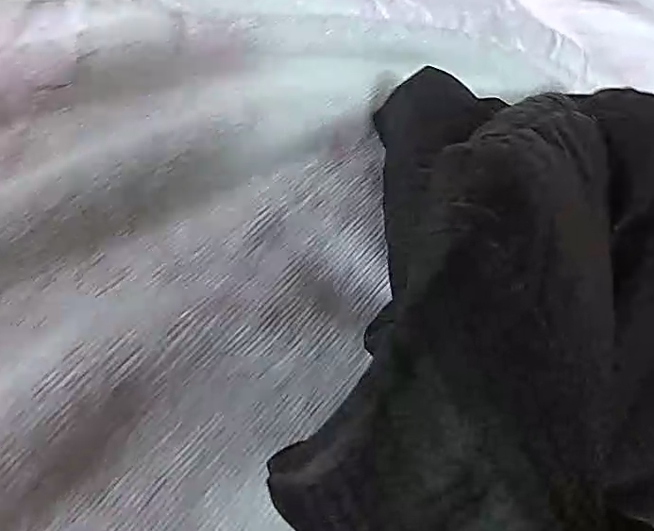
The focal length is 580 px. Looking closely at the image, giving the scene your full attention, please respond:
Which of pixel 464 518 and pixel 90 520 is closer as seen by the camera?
pixel 464 518

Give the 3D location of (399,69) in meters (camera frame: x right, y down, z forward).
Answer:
(0.032, -0.098, 0.278)

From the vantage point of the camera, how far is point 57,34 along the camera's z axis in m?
0.206

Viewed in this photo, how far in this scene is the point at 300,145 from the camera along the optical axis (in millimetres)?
229

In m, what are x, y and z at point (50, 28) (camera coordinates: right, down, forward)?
(-0.119, -0.097, 0.206)

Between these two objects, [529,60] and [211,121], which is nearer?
[211,121]

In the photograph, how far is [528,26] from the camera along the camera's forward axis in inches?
14.53

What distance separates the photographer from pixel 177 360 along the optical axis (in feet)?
0.589

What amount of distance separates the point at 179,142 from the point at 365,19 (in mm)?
136

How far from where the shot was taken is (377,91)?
264 millimetres

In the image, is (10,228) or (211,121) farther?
(211,121)

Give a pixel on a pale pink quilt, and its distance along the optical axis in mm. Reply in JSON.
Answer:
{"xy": [58, 100], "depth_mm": 194}

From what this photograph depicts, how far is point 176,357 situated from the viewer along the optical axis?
0.180 metres

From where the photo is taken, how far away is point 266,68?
0.237 meters

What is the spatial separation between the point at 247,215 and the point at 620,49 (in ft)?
1.122

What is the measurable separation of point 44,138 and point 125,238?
5.0 cm

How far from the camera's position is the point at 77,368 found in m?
0.165

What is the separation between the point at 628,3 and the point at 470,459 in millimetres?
438
